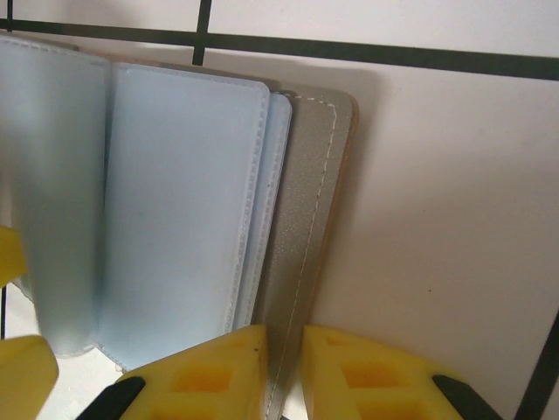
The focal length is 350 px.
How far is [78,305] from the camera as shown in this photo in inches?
4.39

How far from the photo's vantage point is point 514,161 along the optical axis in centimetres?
6.6

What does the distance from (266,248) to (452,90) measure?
53 millimetres

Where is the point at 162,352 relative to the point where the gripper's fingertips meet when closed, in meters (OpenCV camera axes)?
(-0.038, 0.008, 0.012)

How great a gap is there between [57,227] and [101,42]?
0.063m

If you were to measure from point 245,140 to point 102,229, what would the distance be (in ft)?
0.205

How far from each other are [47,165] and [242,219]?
60 mm

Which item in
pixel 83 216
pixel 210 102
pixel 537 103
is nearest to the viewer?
pixel 537 103

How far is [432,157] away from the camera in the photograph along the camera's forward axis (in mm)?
73

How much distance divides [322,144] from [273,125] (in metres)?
0.012

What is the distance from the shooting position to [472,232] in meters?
0.071

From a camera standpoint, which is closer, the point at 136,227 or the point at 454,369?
the point at 454,369

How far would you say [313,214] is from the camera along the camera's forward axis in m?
0.081

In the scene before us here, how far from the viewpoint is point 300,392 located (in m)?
0.094

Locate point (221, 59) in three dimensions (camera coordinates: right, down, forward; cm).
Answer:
(-1.6, -4.2, 9.4)

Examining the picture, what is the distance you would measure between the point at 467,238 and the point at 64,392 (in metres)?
0.175

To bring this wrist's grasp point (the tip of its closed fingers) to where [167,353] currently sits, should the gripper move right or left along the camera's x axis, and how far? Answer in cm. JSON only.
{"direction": "left", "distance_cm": 3.6}

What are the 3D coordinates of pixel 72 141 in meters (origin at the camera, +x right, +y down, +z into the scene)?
(-0.059, -0.021, 0.098)

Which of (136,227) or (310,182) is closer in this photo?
(310,182)

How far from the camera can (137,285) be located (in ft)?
0.347

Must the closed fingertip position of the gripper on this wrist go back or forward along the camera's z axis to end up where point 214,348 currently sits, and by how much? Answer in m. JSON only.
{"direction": "back", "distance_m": 0.018}

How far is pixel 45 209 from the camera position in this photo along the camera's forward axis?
0.329ft

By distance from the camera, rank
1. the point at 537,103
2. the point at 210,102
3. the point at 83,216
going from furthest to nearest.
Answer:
the point at 83,216, the point at 210,102, the point at 537,103

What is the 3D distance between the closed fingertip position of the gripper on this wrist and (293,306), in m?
0.013

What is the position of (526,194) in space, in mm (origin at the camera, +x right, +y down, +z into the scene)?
(48, -4, 66)

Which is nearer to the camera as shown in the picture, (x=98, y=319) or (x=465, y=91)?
(x=465, y=91)

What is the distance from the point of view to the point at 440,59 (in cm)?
7.0
